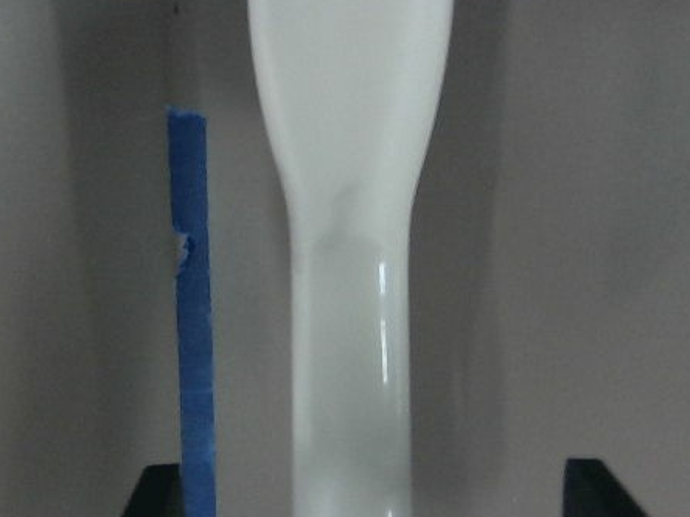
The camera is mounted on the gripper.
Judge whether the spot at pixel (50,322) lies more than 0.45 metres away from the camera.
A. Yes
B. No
B. No
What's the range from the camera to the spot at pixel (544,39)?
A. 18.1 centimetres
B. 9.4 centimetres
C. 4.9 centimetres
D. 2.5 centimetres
A. 18.1 centimetres
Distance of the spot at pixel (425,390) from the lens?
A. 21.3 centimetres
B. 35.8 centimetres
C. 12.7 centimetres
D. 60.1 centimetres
A. 21.3 centimetres
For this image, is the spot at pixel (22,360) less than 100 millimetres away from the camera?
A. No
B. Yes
A. No
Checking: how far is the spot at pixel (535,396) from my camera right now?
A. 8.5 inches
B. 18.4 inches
A. 8.5 inches
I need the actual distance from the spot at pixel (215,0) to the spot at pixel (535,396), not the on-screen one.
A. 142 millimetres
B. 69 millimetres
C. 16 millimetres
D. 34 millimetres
A. 142 millimetres
